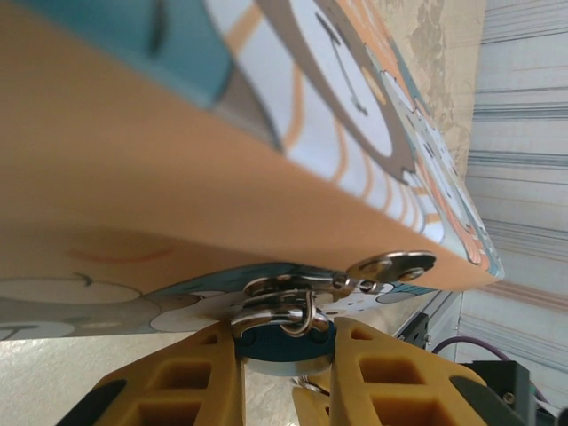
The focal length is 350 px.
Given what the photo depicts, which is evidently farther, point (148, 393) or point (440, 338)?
point (440, 338)

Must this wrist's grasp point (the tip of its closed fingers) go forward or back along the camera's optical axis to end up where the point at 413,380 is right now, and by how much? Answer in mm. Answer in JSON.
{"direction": "back", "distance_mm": 25}

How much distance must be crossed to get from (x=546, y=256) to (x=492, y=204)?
0.374 ft

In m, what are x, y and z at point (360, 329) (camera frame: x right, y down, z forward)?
(0.019, 0.028, 0.084)

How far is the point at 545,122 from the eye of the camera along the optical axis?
52.4 centimetres

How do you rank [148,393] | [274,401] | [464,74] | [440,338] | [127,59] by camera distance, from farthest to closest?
1. [440,338]
2. [464,74]
3. [274,401]
4. [148,393]
5. [127,59]

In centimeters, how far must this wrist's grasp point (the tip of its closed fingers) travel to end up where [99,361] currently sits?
10.6

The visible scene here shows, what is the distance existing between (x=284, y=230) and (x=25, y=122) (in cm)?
3.0

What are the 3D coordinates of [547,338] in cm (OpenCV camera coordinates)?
(45.1, 21.2, 58.2)

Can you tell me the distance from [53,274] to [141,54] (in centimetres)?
4.0

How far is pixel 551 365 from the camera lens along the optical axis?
58.4cm

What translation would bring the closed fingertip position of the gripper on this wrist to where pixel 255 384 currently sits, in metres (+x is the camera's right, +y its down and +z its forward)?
(-0.019, 0.083, 0.144)

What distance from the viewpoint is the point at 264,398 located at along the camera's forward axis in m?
0.246

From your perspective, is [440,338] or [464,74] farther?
[440,338]

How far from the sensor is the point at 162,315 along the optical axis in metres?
0.086

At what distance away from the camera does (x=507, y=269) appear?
604 millimetres

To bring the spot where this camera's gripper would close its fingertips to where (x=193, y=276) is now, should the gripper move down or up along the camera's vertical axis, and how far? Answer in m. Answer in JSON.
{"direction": "up", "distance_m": 0.023}

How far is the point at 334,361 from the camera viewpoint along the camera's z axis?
0.240ft

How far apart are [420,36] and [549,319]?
20.73 inches

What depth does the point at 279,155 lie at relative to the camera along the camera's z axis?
3.4 cm

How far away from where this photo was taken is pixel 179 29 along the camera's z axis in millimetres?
28

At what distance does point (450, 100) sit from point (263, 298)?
453mm

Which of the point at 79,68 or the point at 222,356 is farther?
the point at 222,356

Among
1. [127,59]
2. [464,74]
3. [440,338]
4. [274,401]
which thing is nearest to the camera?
[127,59]

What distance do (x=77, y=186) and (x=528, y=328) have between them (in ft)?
2.466

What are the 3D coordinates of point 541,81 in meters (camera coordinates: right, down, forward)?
(0.390, -0.197, 0.515)

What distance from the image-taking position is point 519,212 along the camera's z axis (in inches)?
22.57
